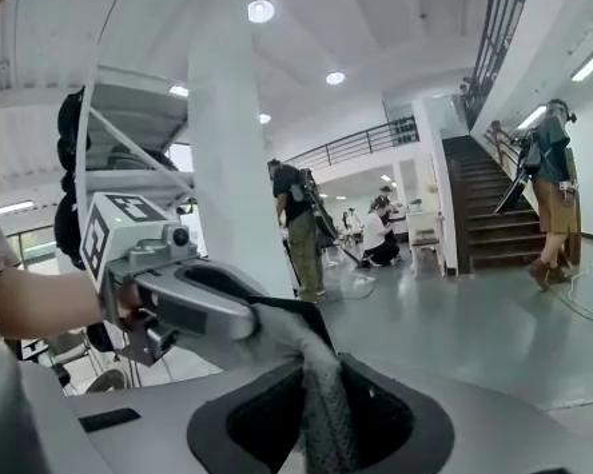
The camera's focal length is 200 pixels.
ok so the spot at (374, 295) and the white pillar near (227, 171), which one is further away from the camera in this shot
spot at (374, 295)
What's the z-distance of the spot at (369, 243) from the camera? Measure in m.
2.961
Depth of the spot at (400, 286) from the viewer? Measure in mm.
1920
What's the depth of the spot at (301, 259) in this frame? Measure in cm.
203.9
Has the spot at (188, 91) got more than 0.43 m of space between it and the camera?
Yes.
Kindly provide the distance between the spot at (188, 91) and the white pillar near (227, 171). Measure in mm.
510
